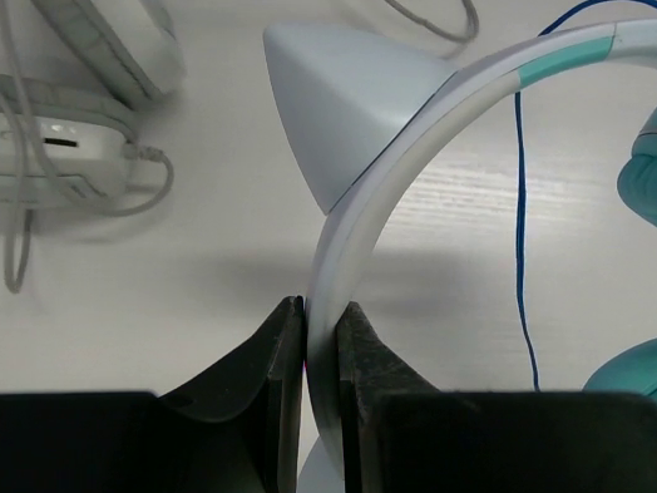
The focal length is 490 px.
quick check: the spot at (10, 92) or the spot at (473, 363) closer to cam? The spot at (10, 92).
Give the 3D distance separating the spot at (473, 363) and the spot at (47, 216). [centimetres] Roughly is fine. Approximately 29cm.
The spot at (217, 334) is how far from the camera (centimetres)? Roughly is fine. Approximately 32cm.
